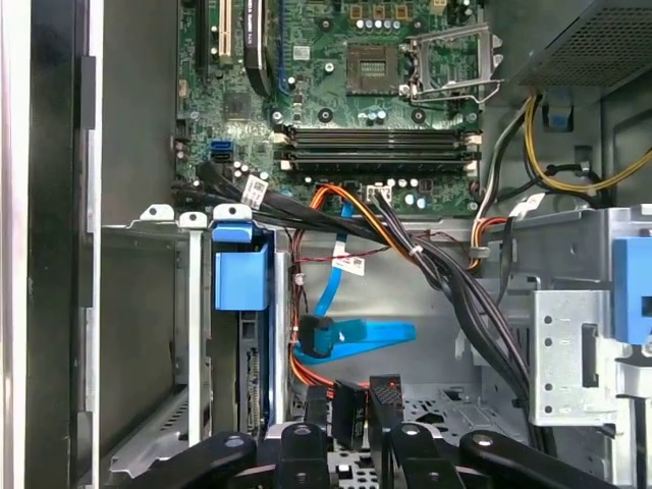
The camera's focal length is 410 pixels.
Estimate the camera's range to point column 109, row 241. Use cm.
22.7
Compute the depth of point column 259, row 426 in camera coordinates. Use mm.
189
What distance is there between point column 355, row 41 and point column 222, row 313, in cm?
25.5
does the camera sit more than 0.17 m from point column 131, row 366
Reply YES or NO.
YES.
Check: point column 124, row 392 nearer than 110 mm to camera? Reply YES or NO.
NO.
